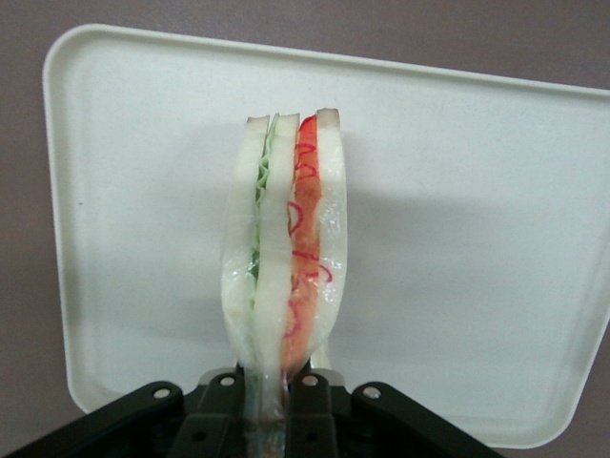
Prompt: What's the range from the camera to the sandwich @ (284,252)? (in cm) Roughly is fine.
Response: 13 centimetres, roughly.

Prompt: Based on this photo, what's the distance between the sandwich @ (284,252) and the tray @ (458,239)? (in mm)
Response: Approximately 166 millimetres.

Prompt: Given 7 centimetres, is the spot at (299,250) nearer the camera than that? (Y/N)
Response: N

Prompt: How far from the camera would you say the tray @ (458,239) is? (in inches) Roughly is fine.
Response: Estimated at 10 inches.

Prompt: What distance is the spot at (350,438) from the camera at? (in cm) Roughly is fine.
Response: Its depth is about 11 centimetres.

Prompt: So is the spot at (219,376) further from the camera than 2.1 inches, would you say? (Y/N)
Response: Y

